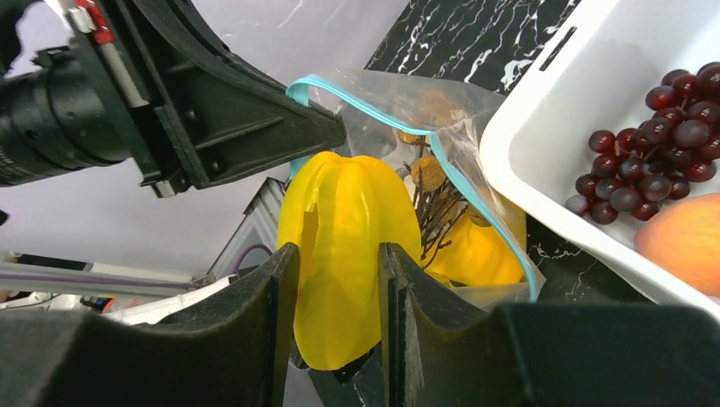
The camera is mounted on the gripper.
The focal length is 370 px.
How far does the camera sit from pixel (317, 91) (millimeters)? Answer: approx. 211 millimeters
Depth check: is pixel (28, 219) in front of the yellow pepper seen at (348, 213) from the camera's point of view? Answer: no
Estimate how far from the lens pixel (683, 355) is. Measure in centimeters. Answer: approx. 3 centimeters
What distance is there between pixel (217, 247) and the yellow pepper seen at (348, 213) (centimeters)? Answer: approx. 70 centimeters
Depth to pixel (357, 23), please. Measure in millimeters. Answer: approx. 624 millimeters
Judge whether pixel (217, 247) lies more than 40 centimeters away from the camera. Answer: yes
